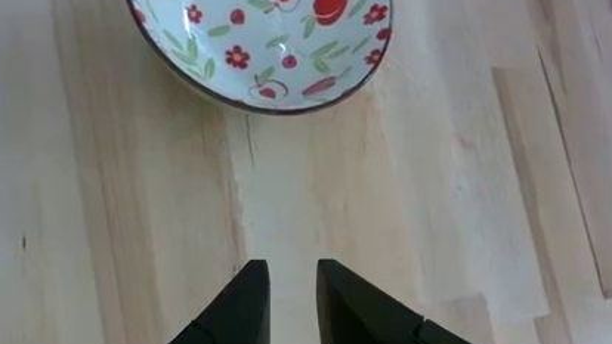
1. Is the distance from the camera to point <90, 315> greater than the distance to point <352, 254>?
No.
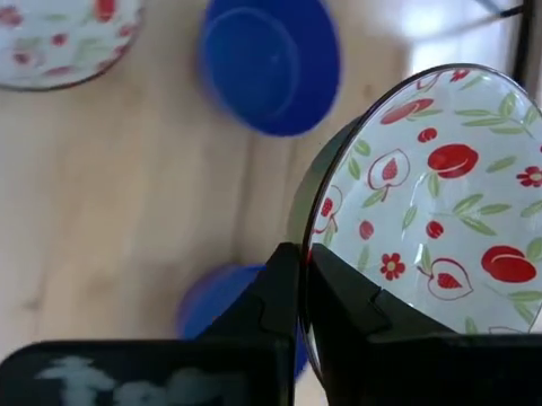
2. Is the distance from the camera to point <141, 241> greater than the distance to point <356, 54>?
No.
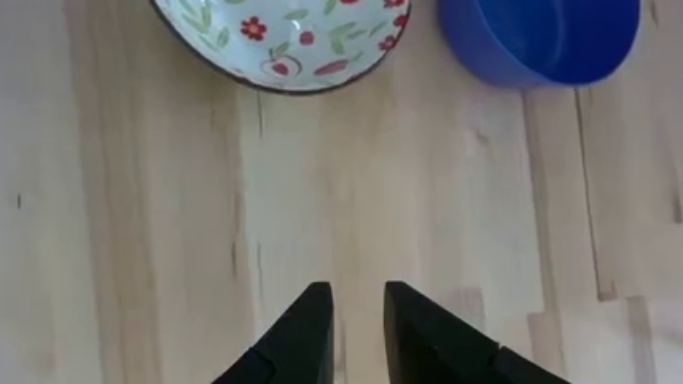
3. Is the distance from the camera to point <233, 133> greater than the distance to point <18, 297>?
Yes.
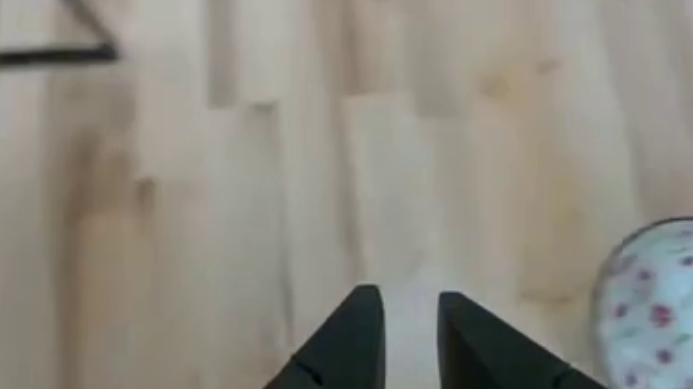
4. Is the distance from the camera to point <332, 369> greater than the distance to point <553, 236>?
No.
